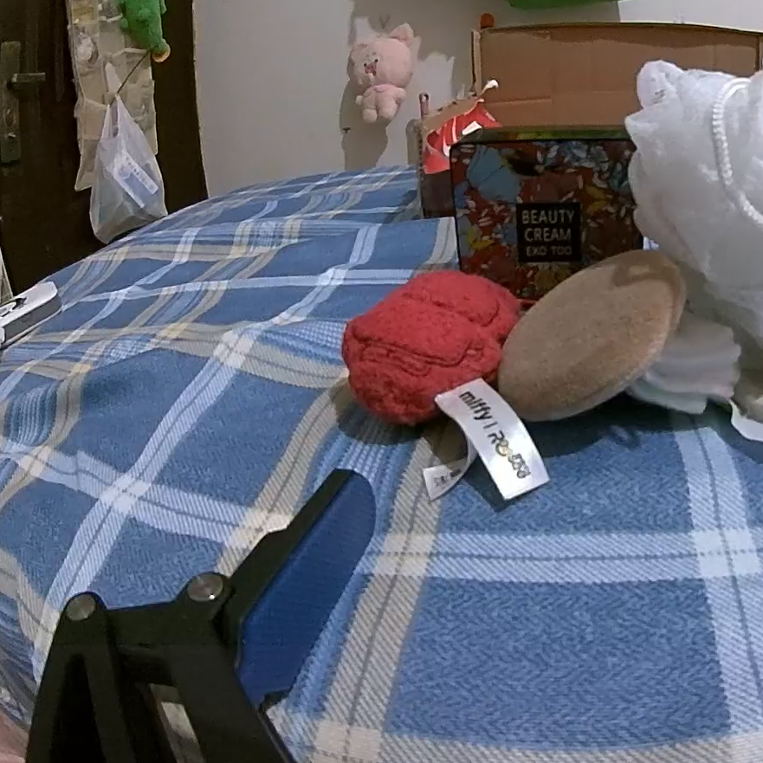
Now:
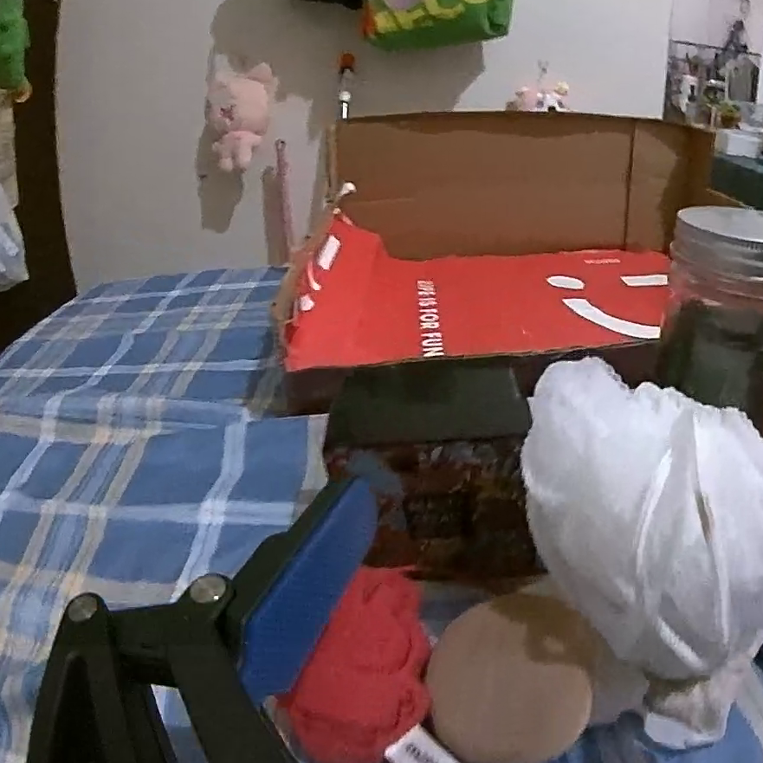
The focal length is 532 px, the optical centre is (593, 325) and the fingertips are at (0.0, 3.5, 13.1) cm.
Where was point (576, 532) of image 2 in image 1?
[665, 144]
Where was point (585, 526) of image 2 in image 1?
[674, 133]
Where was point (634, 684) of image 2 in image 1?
[722, 347]
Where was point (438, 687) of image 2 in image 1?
[513, 343]
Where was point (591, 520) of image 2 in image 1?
[679, 131]
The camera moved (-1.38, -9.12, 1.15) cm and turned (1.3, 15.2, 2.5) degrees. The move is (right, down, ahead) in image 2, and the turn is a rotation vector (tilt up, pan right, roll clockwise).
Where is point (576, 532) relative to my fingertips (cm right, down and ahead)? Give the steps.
Match in image 1: (665, 144)
Lens distortion: small
Without the rotation = (665, 144) rotated by (-1.3, -15.2, -2.5) degrees = (515, 157)
Parallax in y = 157 − 532 = -375 px
Pixels from centre = 157 − 325 = -168 px
Depth = (focal length × move down − pixels from centre × move ahead) ÷ parallax = (532 × (-9.12) − (-168) × 1.15) ÷ (-375) = (-4851.84 − (-193.2)) ÷ (-375) = -4658.64 ÷ (-375) = 12.4 cm
Right of the camera ≈ -0.4 cm
Down from the camera ≈ 5.1 cm
Offset = (right, down, depth) − fingertips = (-0.4, 5.1, 12.4) − (0.0, 3.5, 13.1) = (-0.4, 1.6, -0.7) cm
Between the fingers? maybe
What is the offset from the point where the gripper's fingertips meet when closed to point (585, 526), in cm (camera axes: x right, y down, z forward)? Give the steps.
Match in image 1: (674, 133)
Lens distortion: small
Without the rotation = (674, 133) rotated by (-1.3, -15.2, -2.5) degrees = (524, 147)
Parallax in y = 147 − 526 = -379 px
Pixels from centre = 147 − 325 = -178 px
Depth = (focal length × move down − pixels from centre × move ahead) ÷ parallax = (532 × (-9.12) − (-178) × 1.15) ÷ (-379) = (-4851.84 − (-204.7)) ÷ (-379) = -4647.14 ÷ (-379) = 12.3 cm
Right of the camera ≈ -0.2 cm
Down from the camera ≈ 4.9 cm
Offset = (right, down, depth) − fingertips = (-0.2, 4.9, 12.3) − (0.0, 3.5, 13.1) = (-0.2, 1.4, -0.8) cm
Between the fingers? maybe
